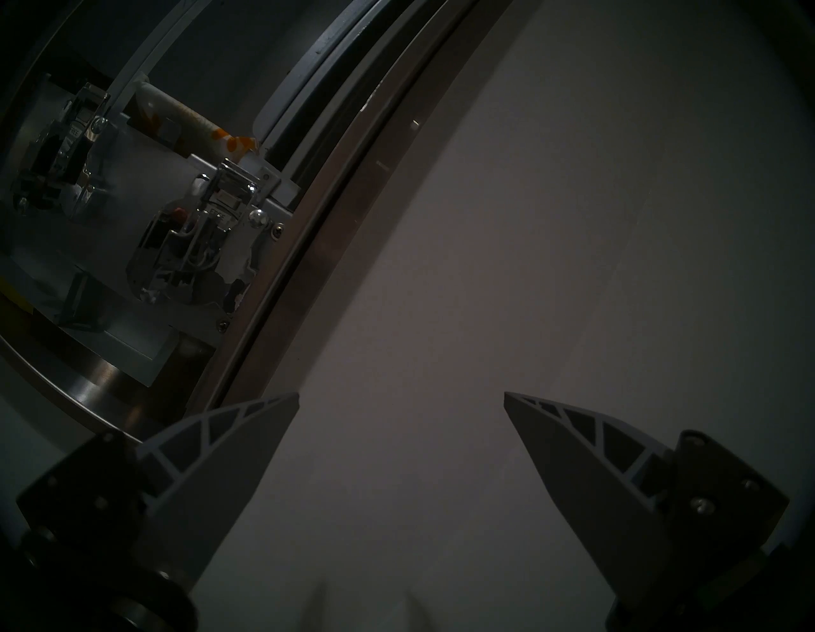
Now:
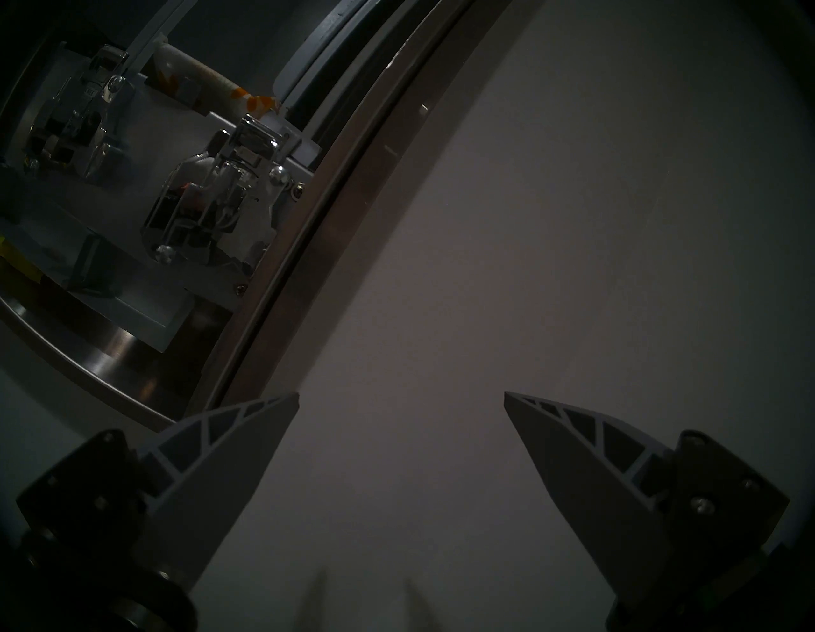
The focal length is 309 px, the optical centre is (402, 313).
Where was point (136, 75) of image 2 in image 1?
[118, 115]
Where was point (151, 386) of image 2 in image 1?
[136, 413]
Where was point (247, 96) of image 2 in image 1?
[227, 137]
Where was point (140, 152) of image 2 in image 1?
[125, 192]
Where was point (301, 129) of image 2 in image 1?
[280, 169]
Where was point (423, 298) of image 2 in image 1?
[402, 327]
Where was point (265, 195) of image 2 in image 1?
[245, 237]
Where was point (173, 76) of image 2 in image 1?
[155, 115]
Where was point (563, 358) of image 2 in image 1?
[541, 381]
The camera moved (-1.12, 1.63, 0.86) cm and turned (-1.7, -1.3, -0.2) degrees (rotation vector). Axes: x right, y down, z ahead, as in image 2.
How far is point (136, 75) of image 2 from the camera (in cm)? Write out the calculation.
Same point in image 1: (118, 115)
Lens distortion: too large to triangulate
Depth ≈ 14.5 cm
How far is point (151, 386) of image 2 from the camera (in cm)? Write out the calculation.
Same point in image 1: (136, 413)
Lens distortion: too large to triangulate
Depth ≈ 17.7 cm
